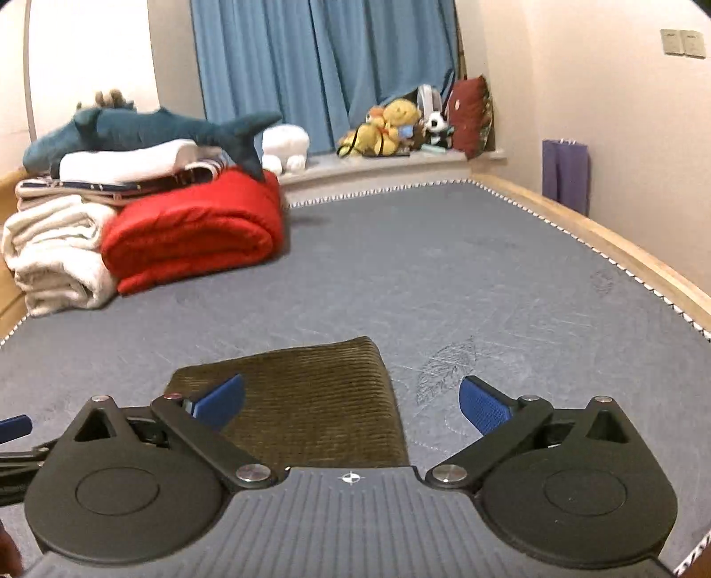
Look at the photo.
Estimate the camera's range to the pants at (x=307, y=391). 393 mm.
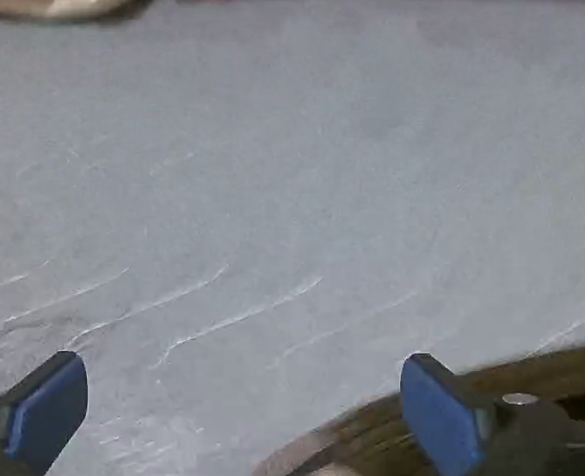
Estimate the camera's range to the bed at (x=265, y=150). 436 mm.
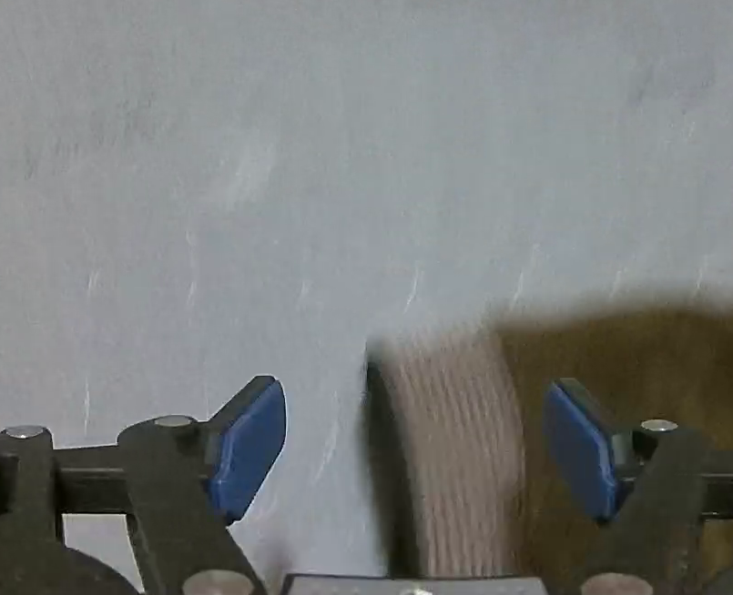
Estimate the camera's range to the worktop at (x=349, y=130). 424 mm.
